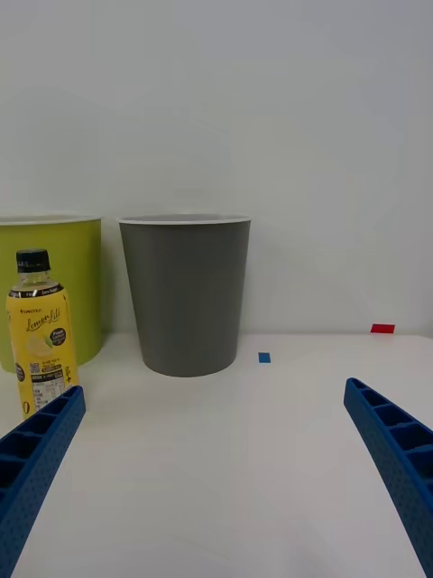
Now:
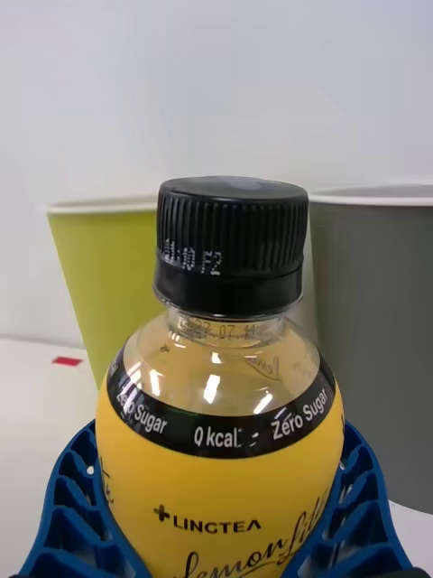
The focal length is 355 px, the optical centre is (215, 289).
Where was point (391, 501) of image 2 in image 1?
[168, 376]
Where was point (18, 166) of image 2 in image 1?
out of view
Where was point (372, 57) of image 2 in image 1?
[156, 146]
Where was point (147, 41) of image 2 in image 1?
[22, 121]
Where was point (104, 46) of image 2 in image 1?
out of view
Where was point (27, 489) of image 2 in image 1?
out of view
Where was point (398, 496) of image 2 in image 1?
[170, 371]
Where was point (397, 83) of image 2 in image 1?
[170, 160]
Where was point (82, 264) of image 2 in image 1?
out of view
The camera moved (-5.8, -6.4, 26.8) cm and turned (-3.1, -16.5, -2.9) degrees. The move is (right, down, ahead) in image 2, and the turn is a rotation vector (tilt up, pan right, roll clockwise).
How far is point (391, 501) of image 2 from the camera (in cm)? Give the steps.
In image 1: (168, 376)
Lens distortion: small
Corrected for the turn = (168, 376) rotated by (3.1, 16.5, 2.9) degrees = (267, 356)
Disparity in y = 356 - 501 = -145 px
Pixels from centre = 356 - 289 = 67 px
Depth = (focal length * move down - pixels from centre * move ahead) / disparity = (355 * (-6.4) - 67 * 26.8) / (-145) = (-2272 - 1795.6) / (-145) = -4067.6 / (-145) = 28.1 cm
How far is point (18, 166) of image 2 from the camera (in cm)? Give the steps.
In image 1: out of view, so can't triangulate
Estimated depth: about 46.5 cm
